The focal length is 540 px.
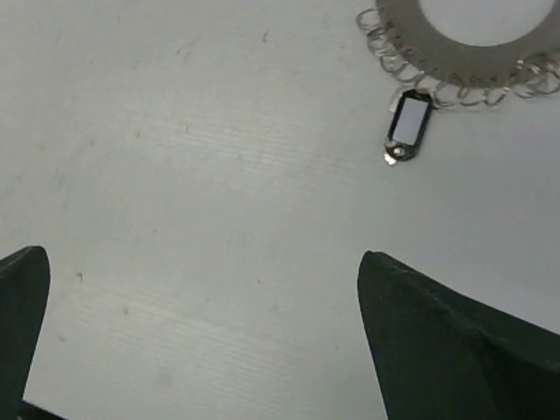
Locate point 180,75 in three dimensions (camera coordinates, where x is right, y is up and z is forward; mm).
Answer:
(-74, 99, 391)

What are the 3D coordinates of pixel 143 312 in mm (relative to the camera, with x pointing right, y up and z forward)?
(-100, -75, 388)

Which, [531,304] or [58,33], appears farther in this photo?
[58,33]

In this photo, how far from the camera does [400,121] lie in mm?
366

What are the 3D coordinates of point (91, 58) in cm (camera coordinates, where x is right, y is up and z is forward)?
(-14.7, 11.8, 40.2)

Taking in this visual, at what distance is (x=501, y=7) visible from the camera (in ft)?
1.19

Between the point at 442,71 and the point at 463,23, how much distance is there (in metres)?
0.04

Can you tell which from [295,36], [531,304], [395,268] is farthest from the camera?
[295,36]

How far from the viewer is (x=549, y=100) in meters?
0.36

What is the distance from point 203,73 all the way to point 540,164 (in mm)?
231

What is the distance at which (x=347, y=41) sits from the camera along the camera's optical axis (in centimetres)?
37.6

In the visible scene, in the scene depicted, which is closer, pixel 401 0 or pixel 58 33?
pixel 401 0

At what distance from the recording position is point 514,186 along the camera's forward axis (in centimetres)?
35.8

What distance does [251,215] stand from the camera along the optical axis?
38.0 cm

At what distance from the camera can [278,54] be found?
0.38 m

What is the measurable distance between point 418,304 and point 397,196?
26.3cm

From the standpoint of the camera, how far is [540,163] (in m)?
0.36

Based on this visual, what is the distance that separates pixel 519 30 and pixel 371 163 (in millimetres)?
125

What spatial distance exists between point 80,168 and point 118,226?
5.5 cm

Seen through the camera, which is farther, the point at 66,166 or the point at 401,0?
the point at 66,166

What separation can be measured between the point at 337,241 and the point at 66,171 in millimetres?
211

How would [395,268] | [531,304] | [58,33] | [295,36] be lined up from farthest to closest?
[58,33] > [295,36] > [531,304] > [395,268]

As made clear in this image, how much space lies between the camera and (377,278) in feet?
0.45
